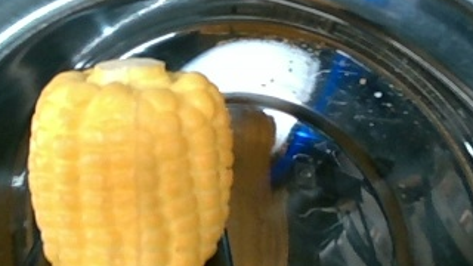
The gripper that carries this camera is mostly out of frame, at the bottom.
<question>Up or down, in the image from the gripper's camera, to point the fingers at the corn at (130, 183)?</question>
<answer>up</answer>
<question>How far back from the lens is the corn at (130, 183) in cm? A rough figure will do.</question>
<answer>12 centimetres</answer>
